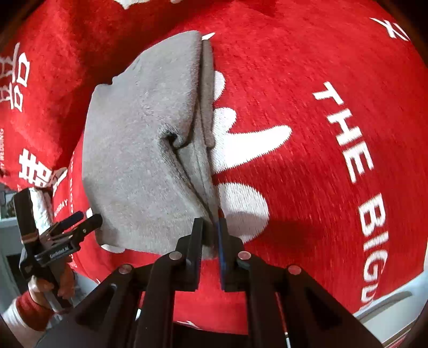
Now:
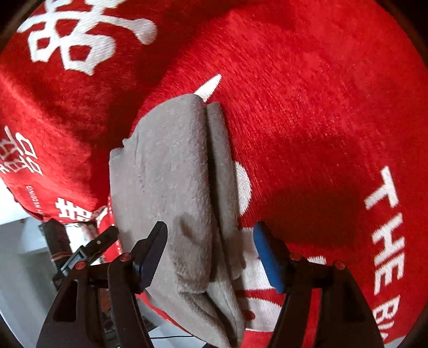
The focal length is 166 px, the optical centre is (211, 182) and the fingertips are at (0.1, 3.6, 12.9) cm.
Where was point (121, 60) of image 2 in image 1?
[151, 6]
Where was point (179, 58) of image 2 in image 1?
[188, 20]
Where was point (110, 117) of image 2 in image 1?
[117, 50]
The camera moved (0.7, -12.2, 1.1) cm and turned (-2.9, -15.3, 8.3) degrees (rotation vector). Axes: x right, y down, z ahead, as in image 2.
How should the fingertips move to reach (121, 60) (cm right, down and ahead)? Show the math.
Same point in image 1: (151, 6)
Lens distortion: too large to triangulate
Depth ≈ 12.5 cm
Right of the camera ≈ -10.0 cm
Down from the camera ≈ -13.5 cm
From the fingertips = (right, down, depth) − fingertips = (-10.0, -13.5, 12.5) − (0.1, 3.6, 12.9) = (-10.1, -17.1, -0.4) cm
Between the fingers? no
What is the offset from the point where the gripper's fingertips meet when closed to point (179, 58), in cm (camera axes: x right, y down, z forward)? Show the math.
Same point in image 1: (188, 20)
Lens distortion: too large to triangulate
Depth ≈ 16.1 cm
Right of the camera ≈ -4.0 cm
Down from the camera ≈ -15.3 cm
From the fingertips = (right, down, depth) − fingertips = (-4.0, -15.3, 16.1) − (0.1, 3.6, 12.9) = (-4.1, -18.9, 3.2) cm
Between the fingers? no
